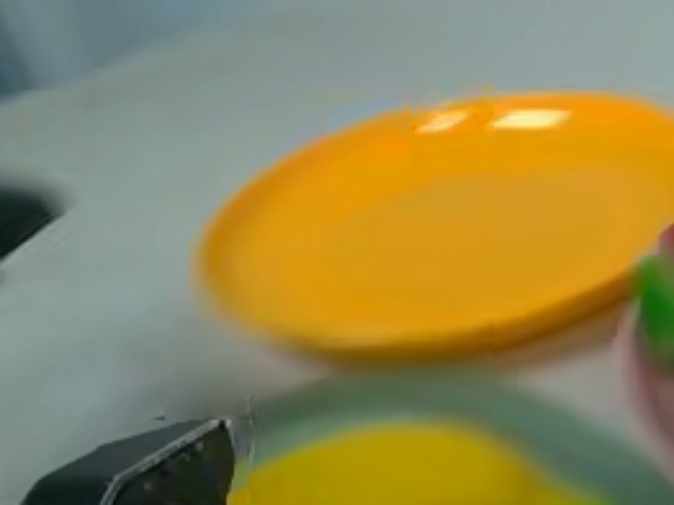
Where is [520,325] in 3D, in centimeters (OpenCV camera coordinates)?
(5.7, 2.3, 31.0)

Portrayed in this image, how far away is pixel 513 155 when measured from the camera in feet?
1.474

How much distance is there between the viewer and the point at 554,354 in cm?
30.2

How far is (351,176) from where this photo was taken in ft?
1.539

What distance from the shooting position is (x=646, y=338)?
0.263m

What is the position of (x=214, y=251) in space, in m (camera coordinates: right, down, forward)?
(-0.046, 0.000, 0.407)

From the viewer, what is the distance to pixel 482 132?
0.478 metres

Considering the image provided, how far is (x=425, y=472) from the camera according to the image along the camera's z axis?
234 mm

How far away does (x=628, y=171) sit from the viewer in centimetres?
40.0

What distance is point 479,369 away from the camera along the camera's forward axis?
0.308m

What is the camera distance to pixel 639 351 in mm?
262

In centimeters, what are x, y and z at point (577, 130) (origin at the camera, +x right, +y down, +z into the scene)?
(10.6, -5.4, 44.5)
